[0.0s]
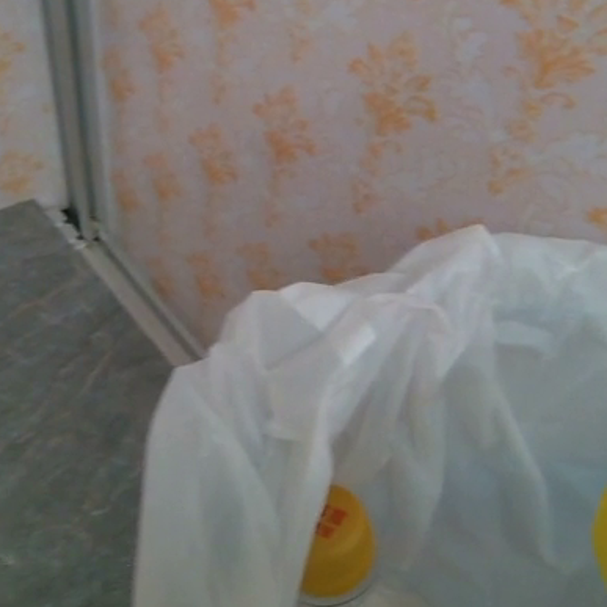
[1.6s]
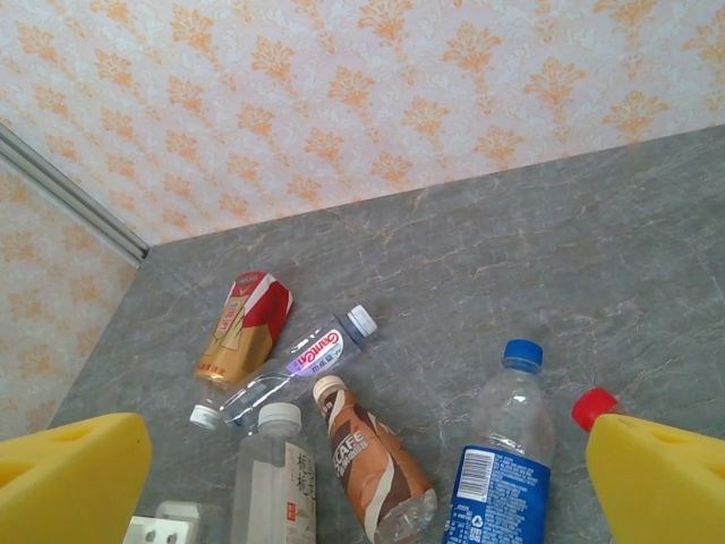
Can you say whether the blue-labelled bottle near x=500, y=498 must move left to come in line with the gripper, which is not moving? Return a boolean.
True
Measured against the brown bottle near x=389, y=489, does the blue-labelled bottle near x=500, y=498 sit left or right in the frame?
Right.
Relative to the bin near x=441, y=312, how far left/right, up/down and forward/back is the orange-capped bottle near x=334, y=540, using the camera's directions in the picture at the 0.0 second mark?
3.1 cm left, 6.5 cm down, 0.4 cm back.
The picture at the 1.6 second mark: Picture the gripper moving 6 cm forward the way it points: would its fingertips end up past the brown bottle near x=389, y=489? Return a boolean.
False
